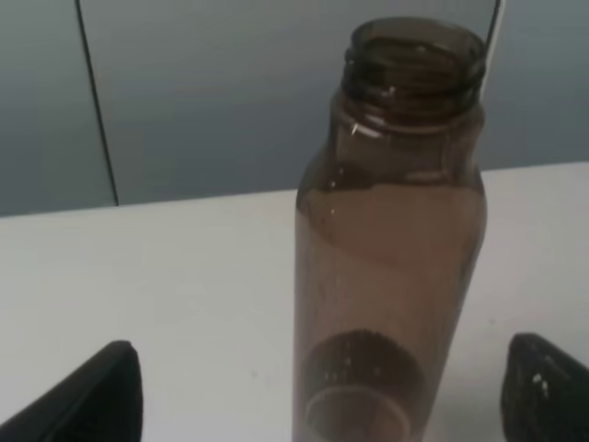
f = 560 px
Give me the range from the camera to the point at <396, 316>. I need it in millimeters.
189 millimeters
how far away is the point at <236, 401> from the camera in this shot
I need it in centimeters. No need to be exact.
30 centimeters
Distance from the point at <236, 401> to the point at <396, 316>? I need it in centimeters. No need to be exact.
15 centimeters
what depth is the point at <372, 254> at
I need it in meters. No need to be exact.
0.17 meters
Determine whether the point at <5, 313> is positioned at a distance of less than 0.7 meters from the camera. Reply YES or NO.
YES
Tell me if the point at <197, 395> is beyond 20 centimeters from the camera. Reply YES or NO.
YES
